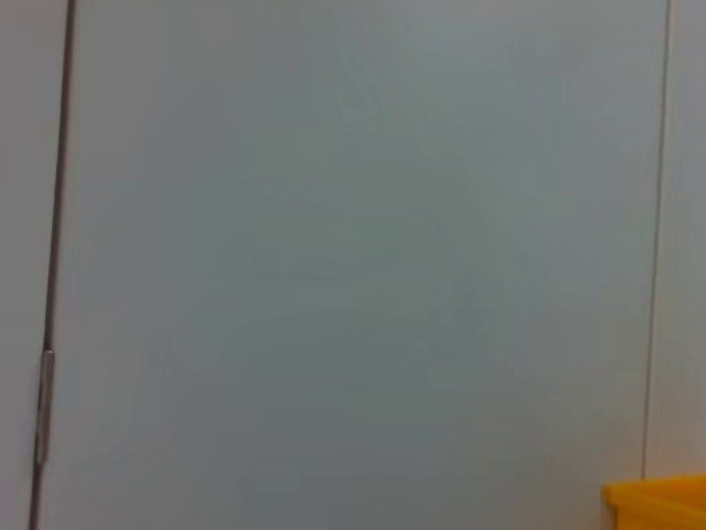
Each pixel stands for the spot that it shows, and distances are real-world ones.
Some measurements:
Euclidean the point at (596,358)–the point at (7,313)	36.5 cm.
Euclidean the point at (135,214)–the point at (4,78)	7.5 cm.
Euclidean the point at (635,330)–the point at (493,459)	14.9 cm.
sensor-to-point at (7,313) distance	32.7 cm.
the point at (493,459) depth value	48.4 cm.
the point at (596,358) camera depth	53.6 cm.
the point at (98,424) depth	34.9 cm.
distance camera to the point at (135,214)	35.6 cm.
